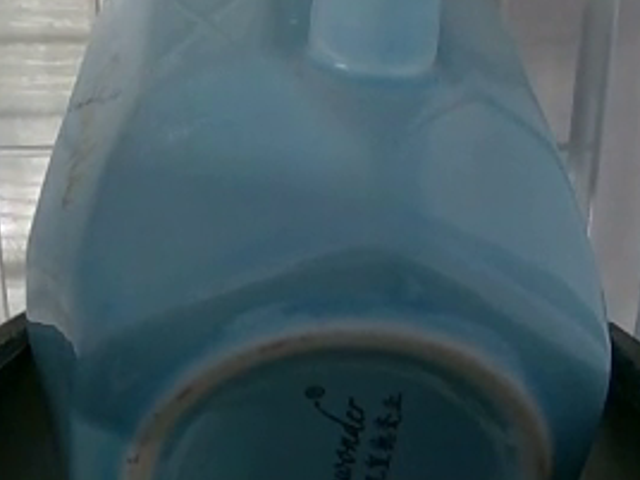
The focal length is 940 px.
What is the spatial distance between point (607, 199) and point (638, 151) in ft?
0.052

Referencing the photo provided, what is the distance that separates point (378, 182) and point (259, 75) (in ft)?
0.072

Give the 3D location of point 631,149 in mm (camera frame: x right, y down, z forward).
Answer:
(86, -25, 254)

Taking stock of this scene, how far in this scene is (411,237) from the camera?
10.0 cm

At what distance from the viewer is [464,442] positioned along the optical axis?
0.348 feet

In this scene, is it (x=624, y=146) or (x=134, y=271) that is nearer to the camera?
(x=134, y=271)

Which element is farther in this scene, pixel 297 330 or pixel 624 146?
pixel 624 146

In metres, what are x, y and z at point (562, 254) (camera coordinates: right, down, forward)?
(0.029, 0.002, 0.110)

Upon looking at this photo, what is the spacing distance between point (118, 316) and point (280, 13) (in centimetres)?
4.7

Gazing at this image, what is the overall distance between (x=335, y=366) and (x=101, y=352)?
25 mm

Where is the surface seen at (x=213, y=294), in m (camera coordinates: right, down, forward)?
(-0.011, 0.006, 0.098)

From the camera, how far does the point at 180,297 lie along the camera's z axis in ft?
0.324

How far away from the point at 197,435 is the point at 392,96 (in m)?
0.046

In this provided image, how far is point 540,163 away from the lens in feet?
0.383

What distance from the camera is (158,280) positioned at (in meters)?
0.100

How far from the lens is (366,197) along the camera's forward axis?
102 mm

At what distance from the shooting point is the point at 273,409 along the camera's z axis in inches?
4.02

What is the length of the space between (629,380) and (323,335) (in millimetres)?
40

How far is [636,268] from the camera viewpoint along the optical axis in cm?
26.7

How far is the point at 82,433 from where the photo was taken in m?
0.105

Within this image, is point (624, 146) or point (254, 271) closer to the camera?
point (254, 271)
